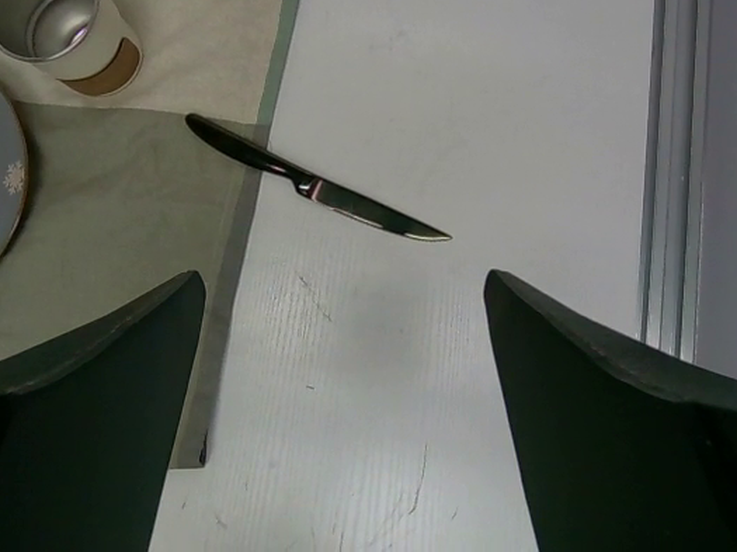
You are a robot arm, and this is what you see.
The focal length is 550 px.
- Which way should the camera pan to push the cup further from the centre of the view, left or right?
a. left b. right
- b. right
- Is the cup lost if only the right half of the frame is kept?
a. yes b. no
- a. yes
